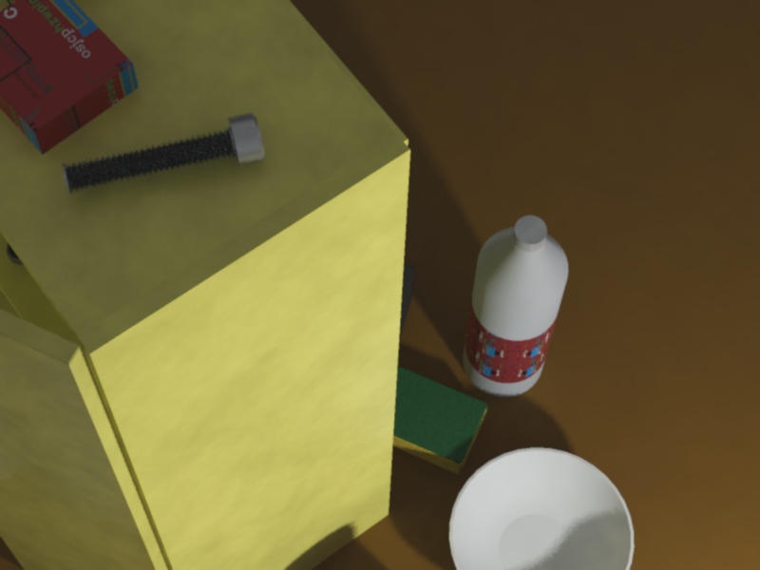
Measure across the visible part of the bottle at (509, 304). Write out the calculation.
Physical size ≈ 8.6 cm
Opposite edges: (471, 298), (557, 313)
Size in pixels = √((557 − 471)² + (313 − 298)²) = 87 px
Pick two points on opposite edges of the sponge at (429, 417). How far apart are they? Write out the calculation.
Physical size ≈ 7.9 cm
Opposite edges: (414, 454), (443, 385)
Size in pixels = √((443 − 414)² + (454 − 385)²) = 75 px
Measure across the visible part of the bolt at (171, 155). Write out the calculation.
Physical size ≈ 12.0 cm
Opposite edges: (64, 180), (261, 135)
Size in pixels = √((261 − 64)² + (180 − 135)²) = 202 px
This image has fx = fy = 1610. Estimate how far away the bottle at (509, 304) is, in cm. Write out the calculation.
Distance from the camera = focal length × physical size / size in pixels = 1610 × 8.6 / 87 = 159.1 cm
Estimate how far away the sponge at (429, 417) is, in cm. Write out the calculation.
Distance from the camera = focal length × physical size / size in pixels = 1610 × 7.9 / 75 = 169.6 cm
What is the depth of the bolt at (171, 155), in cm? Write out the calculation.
Distance from the camera = focal length × physical size / size in pixels = 1610 × 12.0 / 202 = 95.6 cm
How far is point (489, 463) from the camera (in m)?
1.65
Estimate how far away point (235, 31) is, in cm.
103.5
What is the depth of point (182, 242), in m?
0.97
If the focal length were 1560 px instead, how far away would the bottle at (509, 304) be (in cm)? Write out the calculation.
Distance from the camera = focal length × physical size / size in pixels = 1560 × 8.6 / 87 = 154.2 cm
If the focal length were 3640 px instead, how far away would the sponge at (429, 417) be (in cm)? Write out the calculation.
Distance from the camera = focal length × physical size / size in pixels = 3640 × 7.9 / 75 = 383.4 cm
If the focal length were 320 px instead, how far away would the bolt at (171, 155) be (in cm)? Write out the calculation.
Distance from the camera = focal length × physical size / size in pixels = 320 × 12.0 / 202 = 19.0 cm
